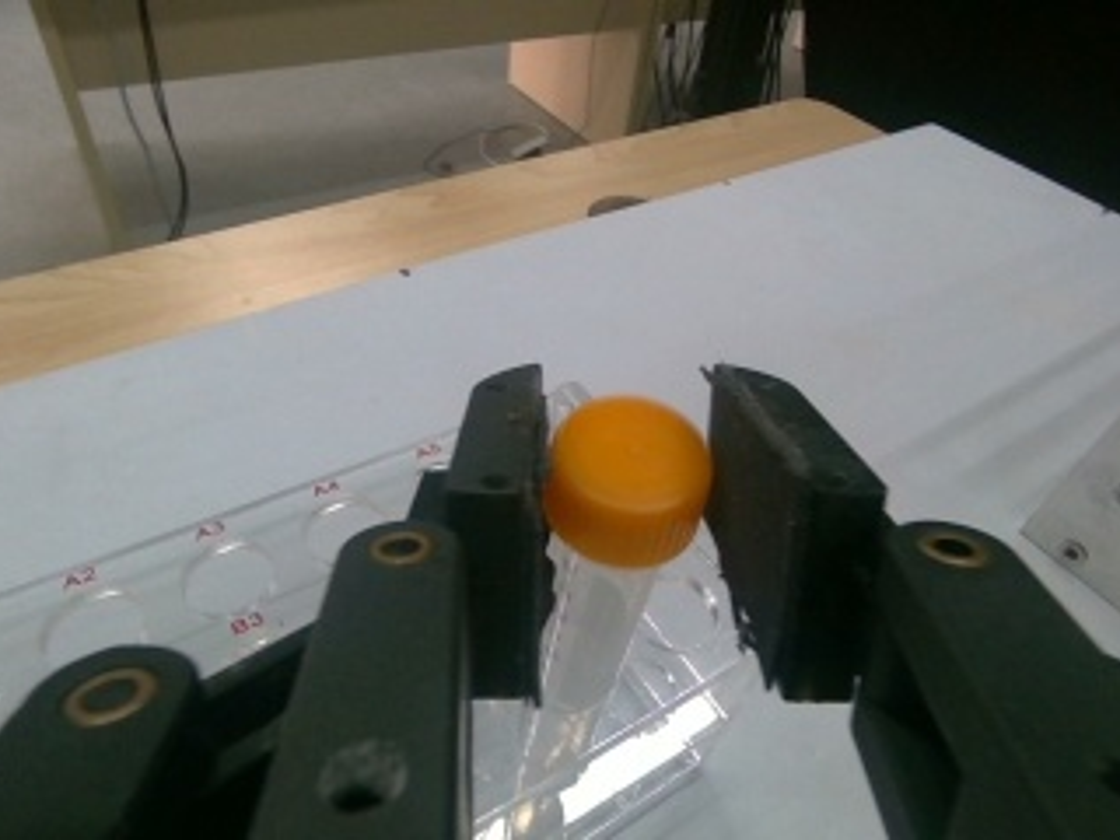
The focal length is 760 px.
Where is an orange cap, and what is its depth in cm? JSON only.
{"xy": [628, 456], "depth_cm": 9.4}
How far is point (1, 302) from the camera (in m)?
0.33
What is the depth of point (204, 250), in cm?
37.4
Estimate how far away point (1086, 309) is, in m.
0.37
